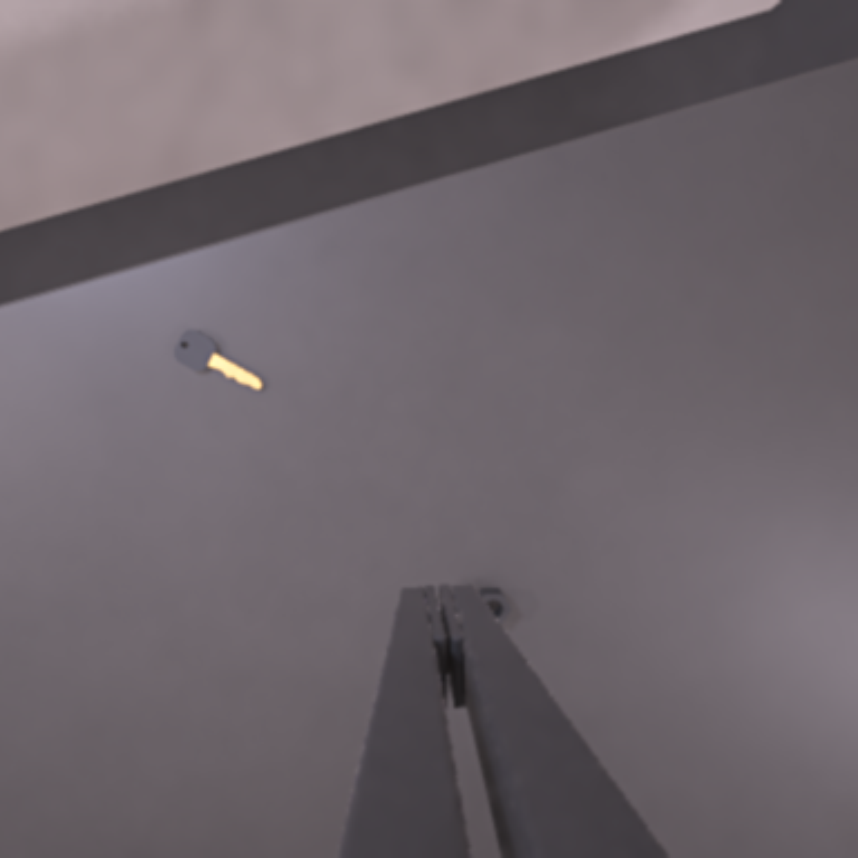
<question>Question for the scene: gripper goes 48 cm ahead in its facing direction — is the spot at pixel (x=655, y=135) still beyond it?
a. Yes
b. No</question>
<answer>b</answer>
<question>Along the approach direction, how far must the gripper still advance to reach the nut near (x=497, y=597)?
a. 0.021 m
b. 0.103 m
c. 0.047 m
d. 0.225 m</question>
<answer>d</answer>
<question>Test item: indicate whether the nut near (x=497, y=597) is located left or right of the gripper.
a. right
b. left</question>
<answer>a</answer>
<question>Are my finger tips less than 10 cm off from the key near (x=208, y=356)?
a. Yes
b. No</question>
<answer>b</answer>
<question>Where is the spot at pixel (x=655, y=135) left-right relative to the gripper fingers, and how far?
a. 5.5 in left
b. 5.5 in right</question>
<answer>b</answer>
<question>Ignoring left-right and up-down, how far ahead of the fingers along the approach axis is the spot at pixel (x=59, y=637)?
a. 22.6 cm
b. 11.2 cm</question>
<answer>a</answer>
